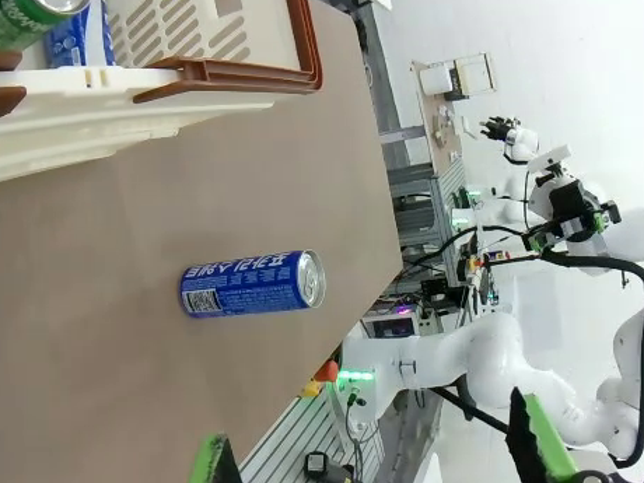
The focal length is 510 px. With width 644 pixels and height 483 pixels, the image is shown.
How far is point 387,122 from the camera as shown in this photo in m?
4.549

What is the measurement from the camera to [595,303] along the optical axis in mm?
4288

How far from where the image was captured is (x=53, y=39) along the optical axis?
330mm

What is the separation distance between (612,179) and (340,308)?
4143 millimetres

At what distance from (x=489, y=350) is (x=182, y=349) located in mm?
642

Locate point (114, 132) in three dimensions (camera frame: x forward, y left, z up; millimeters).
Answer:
(271, 119, 64)

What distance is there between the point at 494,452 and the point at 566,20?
3804 mm

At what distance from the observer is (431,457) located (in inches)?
53.73

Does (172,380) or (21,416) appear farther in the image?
(172,380)

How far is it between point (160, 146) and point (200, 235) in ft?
0.337

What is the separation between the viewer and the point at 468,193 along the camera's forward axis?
2957 mm

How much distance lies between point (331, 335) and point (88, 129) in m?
0.594

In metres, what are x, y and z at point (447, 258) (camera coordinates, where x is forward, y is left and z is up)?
(2.710, -0.681, -0.087)

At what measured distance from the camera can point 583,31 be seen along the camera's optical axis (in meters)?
3.775

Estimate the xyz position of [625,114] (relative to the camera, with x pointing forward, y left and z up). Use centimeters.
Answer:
(381.2, -262.8, 116.6)

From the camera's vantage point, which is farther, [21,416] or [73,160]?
[73,160]

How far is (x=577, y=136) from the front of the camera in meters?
4.057

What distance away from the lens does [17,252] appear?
317 mm

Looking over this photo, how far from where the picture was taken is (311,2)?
0.870 m

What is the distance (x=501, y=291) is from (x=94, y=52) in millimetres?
3009

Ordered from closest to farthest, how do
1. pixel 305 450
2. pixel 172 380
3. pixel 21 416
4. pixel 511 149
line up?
pixel 21 416, pixel 172 380, pixel 305 450, pixel 511 149

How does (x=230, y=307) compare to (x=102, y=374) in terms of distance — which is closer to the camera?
(x=102, y=374)

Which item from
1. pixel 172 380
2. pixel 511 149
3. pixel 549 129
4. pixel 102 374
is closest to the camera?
pixel 102 374
